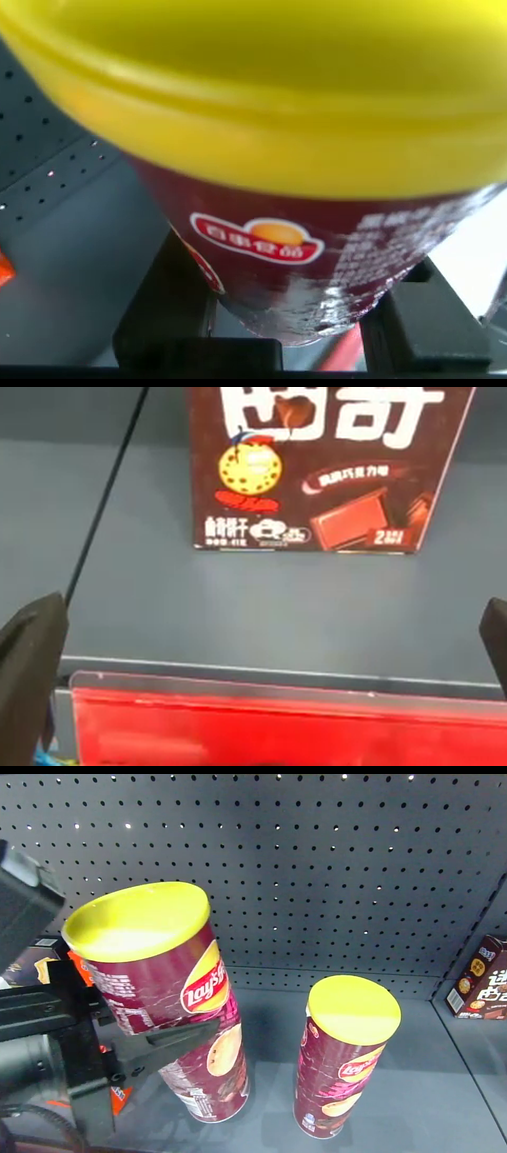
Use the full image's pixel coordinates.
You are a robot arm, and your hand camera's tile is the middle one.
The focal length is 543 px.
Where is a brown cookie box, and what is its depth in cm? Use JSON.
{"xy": [318, 440], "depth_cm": 18.6}
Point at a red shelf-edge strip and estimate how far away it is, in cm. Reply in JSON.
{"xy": [292, 753], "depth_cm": 19.1}
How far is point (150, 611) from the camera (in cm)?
20.4
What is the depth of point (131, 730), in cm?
19.1
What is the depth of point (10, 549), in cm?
22.3
